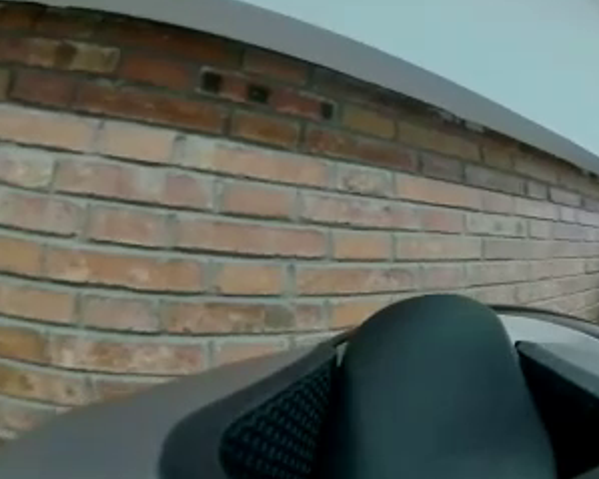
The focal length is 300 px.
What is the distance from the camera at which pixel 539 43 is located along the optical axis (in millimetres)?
479

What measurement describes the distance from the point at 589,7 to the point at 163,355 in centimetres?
168.7

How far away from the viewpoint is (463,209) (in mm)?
581

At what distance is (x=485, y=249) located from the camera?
597mm

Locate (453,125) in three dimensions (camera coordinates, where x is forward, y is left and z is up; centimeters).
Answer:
(57.8, -33.0, 25.6)

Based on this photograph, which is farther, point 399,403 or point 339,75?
point 339,75

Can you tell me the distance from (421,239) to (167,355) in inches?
18.45

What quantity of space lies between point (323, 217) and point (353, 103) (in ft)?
0.720

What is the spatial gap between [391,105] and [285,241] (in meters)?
0.331

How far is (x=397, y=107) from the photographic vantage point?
0.543m

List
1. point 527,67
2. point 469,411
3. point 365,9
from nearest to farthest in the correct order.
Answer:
point 469,411, point 365,9, point 527,67

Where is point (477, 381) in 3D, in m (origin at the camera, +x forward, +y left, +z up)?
(0.080, -0.051, -0.047)

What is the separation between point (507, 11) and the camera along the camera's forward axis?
449mm

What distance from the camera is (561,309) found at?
0.674 metres

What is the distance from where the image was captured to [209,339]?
46.9cm

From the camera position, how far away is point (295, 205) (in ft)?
1.642

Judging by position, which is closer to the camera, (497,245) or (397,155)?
(397,155)

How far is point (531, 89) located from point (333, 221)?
0.521m

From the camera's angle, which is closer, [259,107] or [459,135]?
[259,107]

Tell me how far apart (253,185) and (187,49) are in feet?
0.809

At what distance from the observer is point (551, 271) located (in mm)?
664

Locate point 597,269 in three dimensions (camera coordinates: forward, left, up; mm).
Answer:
(747, -1054, -158)

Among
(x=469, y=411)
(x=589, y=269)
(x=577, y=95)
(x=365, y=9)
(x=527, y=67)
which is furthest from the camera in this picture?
(x=589, y=269)
